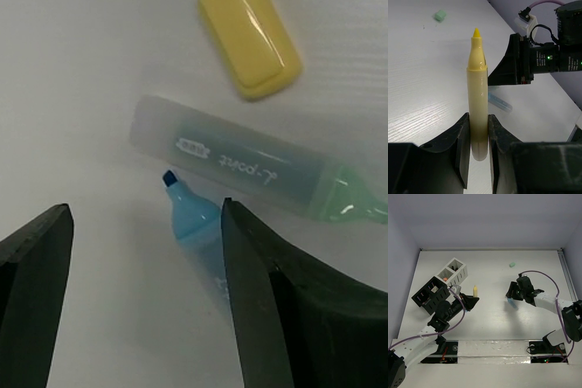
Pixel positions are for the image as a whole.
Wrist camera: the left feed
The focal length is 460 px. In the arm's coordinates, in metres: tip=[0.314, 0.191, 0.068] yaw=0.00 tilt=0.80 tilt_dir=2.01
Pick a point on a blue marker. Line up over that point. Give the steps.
Blue marker: pixel (195, 220)
Spot straight below the gripper: (186, 187)
Error right in the image ≈ 0.005 m
Error up in the image ≈ -0.012 m
Image right, in the arm's axes = (cos(yaw), sin(yaw)) = (cos(0.00), sin(0.00)) = (1.000, 0.000)
Image up, in the arm's axes = (-sin(yaw), cos(yaw)) = (0.000, 1.000)
Move = error right × image right + error up × image up = 0.005 × (1.000, 0.000) + (-0.012) × (0.000, 1.000) = (0.005, -0.012) m
Goal = tip + move = (0.314, 0.191) + (0.005, -0.012) = (0.319, 0.179) m
Distance to move = √(0.005² + (-0.012)²) = 0.013 m
Lined up before the move (within 0.02 m)? 0.013 < 0.02, so yes
